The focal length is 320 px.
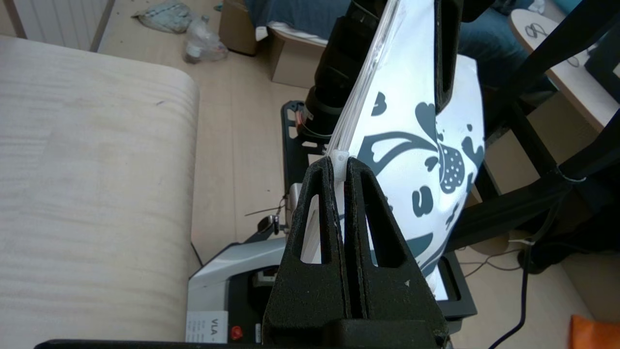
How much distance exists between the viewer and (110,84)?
358 millimetres

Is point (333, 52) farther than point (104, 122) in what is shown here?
Yes

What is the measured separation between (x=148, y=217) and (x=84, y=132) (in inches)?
4.51

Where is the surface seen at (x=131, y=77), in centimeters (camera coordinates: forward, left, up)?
(37.5, 21.6, 12.2)

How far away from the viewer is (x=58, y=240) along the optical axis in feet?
0.831

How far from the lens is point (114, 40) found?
1.404 meters

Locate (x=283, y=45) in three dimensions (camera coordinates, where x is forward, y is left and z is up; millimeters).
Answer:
(1483, 137, 629)

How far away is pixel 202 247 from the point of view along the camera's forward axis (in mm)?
1038

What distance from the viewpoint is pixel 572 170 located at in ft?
0.621

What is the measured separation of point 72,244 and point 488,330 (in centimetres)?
146.2

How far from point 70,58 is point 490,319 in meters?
1.557

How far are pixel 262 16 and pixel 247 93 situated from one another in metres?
0.370

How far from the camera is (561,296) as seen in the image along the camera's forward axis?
1511 millimetres

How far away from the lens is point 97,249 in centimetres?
26.0

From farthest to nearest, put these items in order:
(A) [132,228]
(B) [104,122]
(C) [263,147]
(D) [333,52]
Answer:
(C) [263,147] > (D) [333,52] > (B) [104,122] > (A) [132,228]

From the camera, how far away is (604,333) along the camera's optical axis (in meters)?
1.388

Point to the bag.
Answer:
[411, 145]

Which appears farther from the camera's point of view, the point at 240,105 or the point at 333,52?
the point at 240,105
